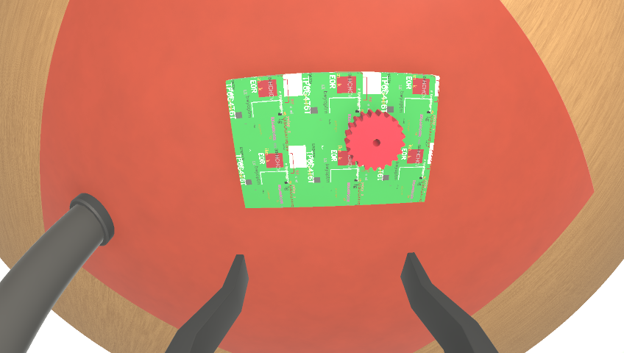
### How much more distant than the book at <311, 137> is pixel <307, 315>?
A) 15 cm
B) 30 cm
A

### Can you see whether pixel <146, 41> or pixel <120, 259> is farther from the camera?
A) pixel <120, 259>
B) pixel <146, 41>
A

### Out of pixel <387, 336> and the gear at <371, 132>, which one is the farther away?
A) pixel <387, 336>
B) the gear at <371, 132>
A

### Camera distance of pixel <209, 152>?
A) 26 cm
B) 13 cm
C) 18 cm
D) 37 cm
A

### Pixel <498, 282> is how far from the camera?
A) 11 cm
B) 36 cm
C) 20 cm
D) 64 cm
B

